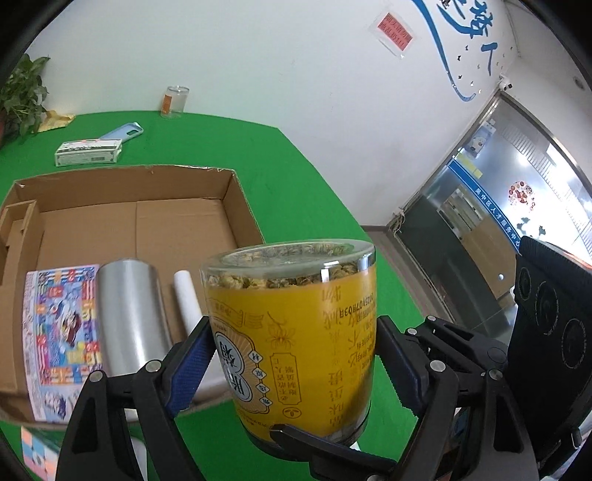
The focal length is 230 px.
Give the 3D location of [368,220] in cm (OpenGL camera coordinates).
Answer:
(76.1, 38.2, -228.2)

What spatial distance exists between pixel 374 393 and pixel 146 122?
96.6 cm

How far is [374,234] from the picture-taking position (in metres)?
2.496

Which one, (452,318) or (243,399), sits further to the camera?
(452,318)

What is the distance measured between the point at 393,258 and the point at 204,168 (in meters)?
2.360

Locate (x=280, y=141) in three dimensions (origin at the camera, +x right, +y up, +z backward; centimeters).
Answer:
(-6.3, 47.4, -85.0)

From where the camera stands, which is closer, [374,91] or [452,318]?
[374,91]

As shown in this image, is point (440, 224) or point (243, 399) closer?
point (243, 399)

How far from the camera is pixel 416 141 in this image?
1509mm

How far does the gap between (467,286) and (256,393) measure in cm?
274.3

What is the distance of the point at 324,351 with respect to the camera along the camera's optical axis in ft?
0.249

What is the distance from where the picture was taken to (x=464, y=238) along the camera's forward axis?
1.986 meters

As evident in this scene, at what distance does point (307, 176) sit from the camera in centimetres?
74.2

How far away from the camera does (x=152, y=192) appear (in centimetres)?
35.7

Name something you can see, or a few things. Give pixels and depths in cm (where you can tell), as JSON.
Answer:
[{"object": "open cardboard box", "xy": [236, 199], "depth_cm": 39.6}, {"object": "white tube", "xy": [184, 296], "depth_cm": 26.3}, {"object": "light blue phone case", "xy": [123, 131], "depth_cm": 44.4}, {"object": "colourful booklet", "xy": [59, 333]}, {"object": "glass jar", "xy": [175, 101]}, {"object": "steel tumbler", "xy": [129, 318], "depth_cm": 17.5}]

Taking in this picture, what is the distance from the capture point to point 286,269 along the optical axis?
0.072m

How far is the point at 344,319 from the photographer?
78 millimetres

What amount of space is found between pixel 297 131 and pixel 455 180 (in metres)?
1.997
